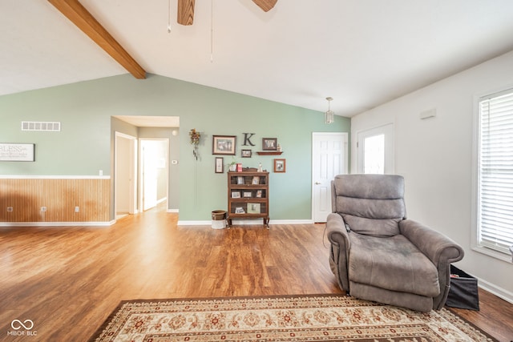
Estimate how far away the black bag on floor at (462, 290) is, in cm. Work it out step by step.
Endpoints: (452, 265), (453, 307)
Physical size ≈ 36.6 cm
Size in the image = √((453 - 452)² + (307 - 265)²) = 42 px
Focal length ≈ 200 px
Depth = focal length · physical size / size in the image = 200 · 36.6 / 42 = 174.3 cm
